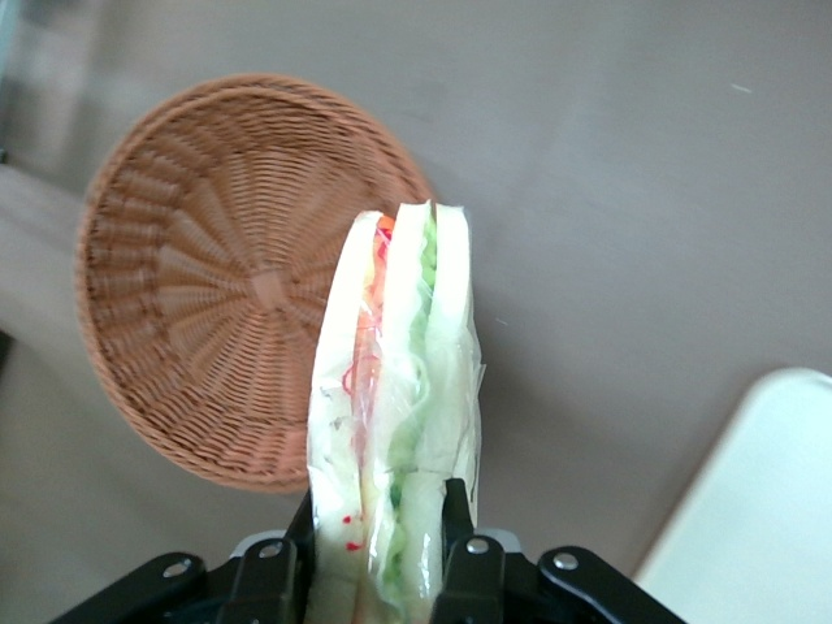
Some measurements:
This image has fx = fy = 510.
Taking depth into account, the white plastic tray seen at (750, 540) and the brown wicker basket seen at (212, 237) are 46.0cm apart.
